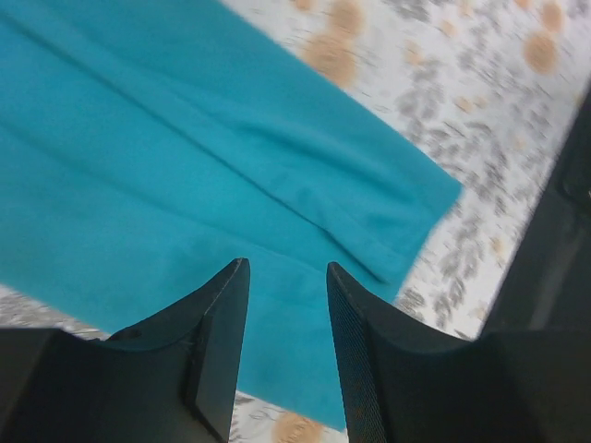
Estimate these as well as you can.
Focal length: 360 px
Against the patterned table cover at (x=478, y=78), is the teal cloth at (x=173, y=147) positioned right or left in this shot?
left

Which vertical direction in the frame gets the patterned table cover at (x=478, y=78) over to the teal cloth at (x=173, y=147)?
down

